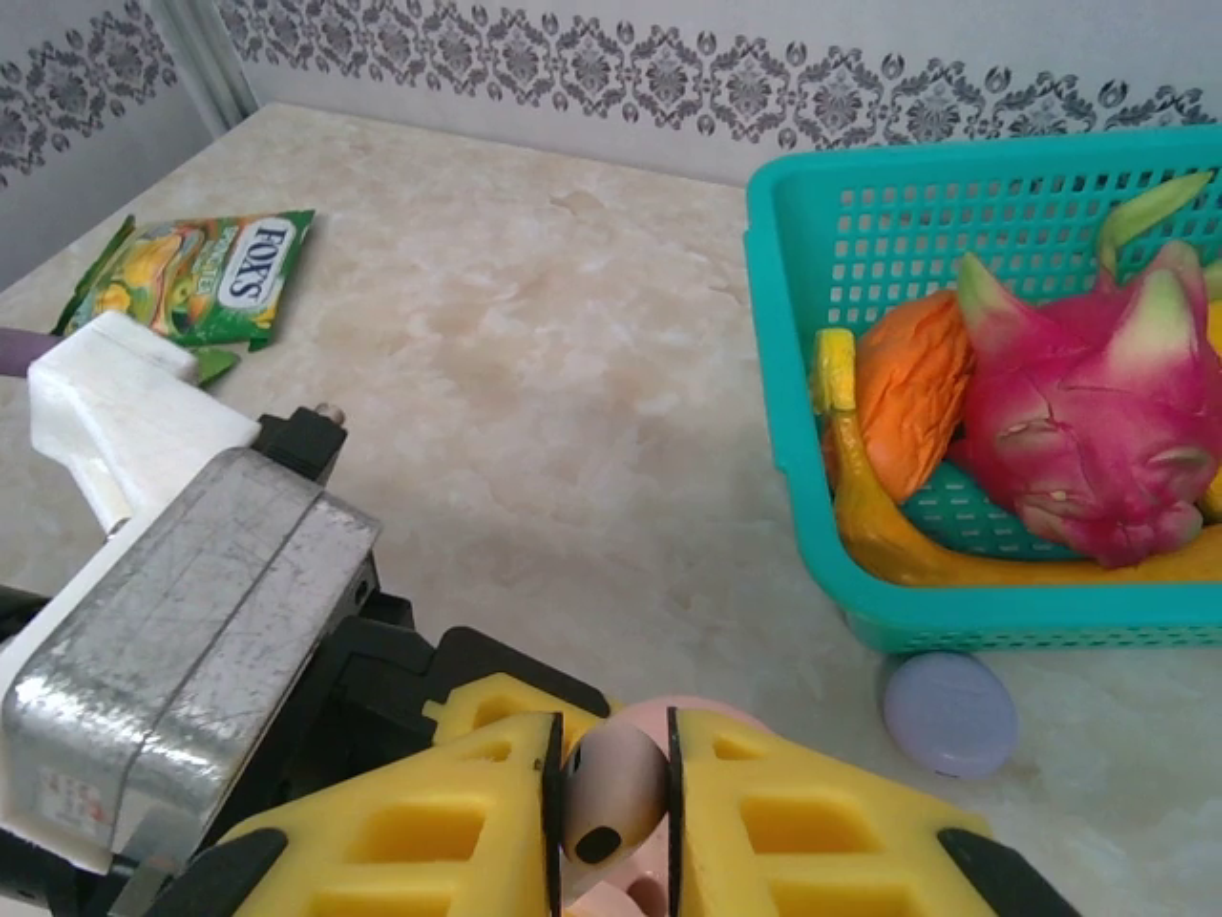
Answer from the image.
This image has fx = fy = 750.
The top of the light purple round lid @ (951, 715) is 21 mm above the work surface.
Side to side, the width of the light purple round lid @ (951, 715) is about 49 mm.
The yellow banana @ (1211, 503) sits 334 mm from the camera.
